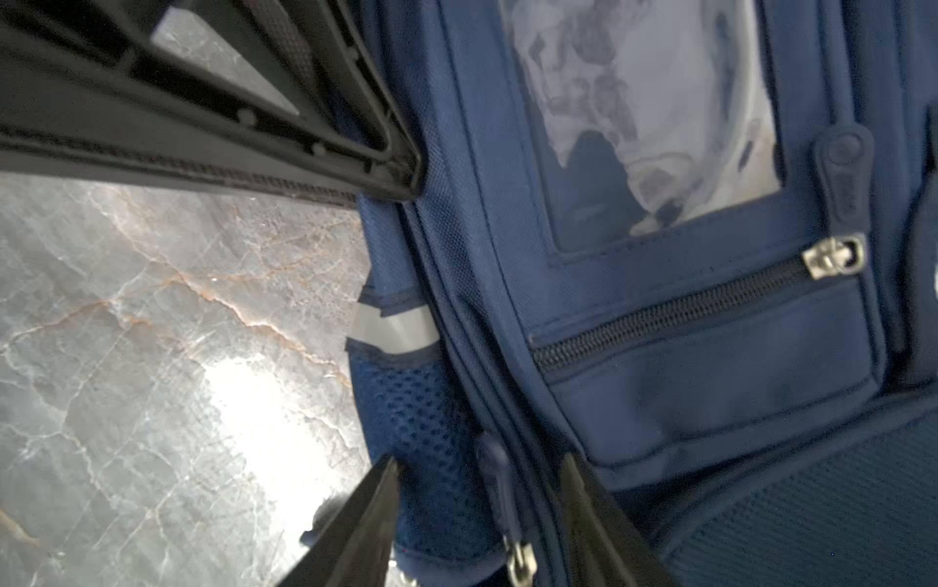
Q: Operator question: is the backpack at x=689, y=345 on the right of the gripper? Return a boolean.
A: true
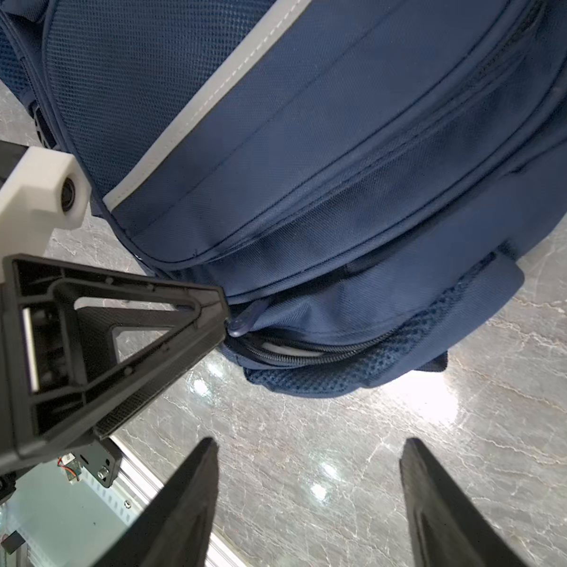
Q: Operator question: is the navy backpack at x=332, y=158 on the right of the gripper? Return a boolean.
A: true
